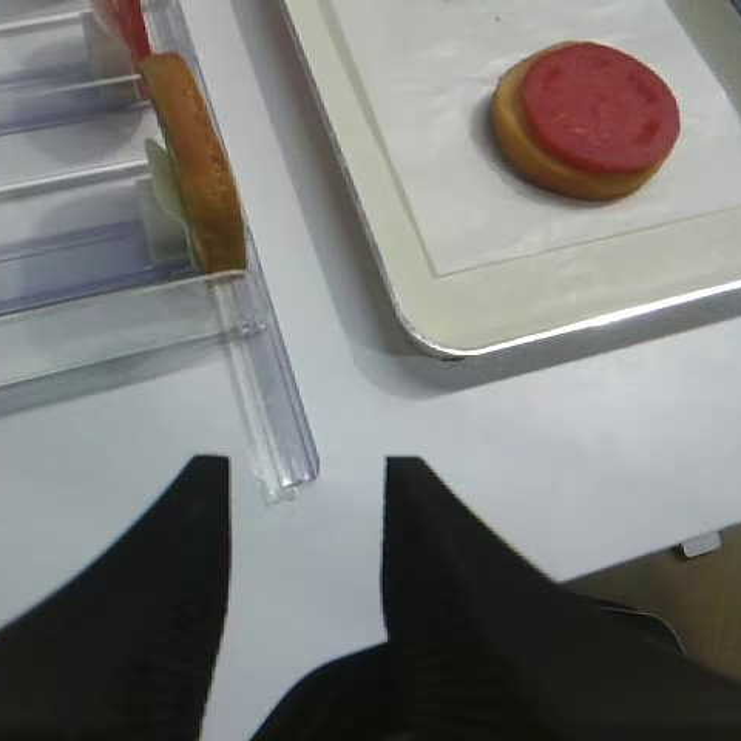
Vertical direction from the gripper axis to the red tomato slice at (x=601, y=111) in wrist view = Up.
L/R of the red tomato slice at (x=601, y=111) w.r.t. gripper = Right.
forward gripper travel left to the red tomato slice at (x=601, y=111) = 11.9 inches.
